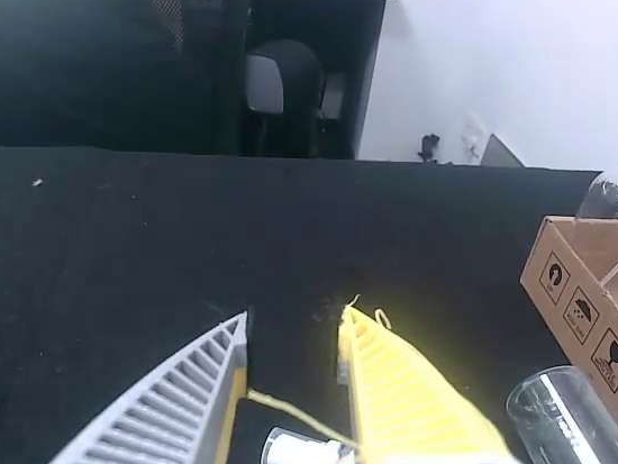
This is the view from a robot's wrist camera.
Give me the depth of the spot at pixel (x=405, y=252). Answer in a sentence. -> The z-distance from the camera to the spot at pixel (x=405, y=252) is 0.435 m.
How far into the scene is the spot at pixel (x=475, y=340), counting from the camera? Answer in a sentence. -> From the lens, the spot at pixel (x=475, y=340) is about 0.356 m away.
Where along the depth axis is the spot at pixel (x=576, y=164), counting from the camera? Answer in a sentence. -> The depth at the spot at pixel (x=576, y=164) is 1.099 m.
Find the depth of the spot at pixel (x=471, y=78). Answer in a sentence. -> The spot at pixel (x=471, y=78) is at a depth of 1.486 m.
